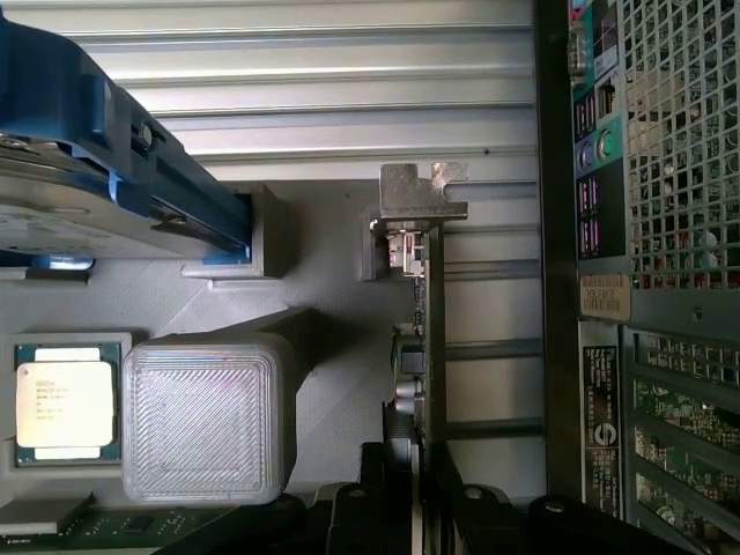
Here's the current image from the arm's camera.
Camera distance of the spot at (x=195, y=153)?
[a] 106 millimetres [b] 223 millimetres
b
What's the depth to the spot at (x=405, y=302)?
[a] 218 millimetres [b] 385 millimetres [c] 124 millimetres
a
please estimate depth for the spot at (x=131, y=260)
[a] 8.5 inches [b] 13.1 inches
a
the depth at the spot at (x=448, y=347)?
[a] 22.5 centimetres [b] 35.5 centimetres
a
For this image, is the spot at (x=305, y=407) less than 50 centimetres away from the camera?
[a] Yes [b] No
a
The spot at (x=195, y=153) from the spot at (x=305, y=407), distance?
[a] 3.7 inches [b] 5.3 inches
b
